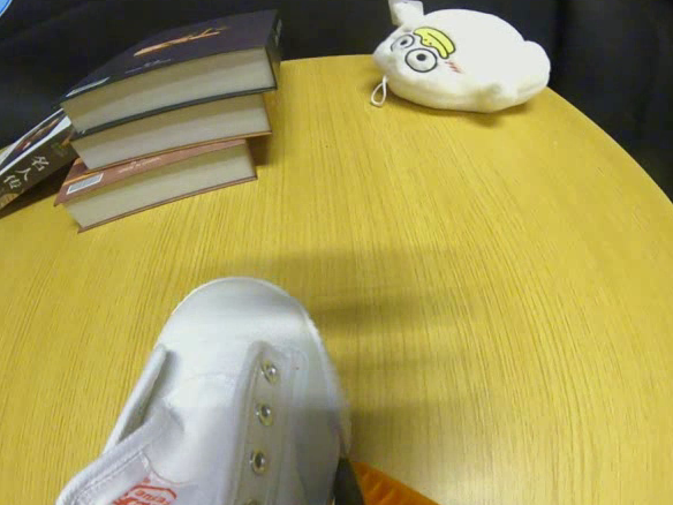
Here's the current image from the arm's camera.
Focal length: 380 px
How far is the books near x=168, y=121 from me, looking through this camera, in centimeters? 26 cm
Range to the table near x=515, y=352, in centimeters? 20 cm
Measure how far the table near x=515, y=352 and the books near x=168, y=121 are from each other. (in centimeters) 30 cm
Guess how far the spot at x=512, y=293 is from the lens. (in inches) 9 in
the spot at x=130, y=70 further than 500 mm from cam nope
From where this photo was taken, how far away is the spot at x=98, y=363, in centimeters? 20 cm
